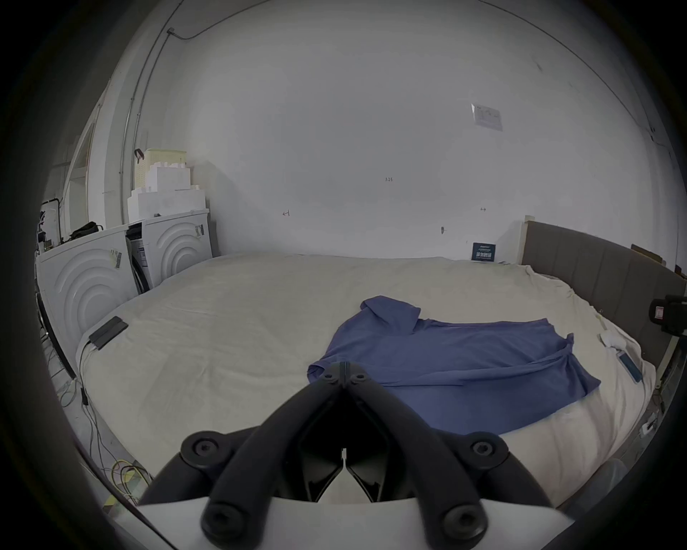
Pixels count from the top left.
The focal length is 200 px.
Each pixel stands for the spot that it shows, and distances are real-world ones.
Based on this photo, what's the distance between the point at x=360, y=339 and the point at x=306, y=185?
105 cm

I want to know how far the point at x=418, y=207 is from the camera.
110 cm

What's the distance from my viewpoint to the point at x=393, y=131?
97 cm

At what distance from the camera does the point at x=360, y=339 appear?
43 cm

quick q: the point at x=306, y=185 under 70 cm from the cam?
No

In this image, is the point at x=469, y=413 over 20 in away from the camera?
No

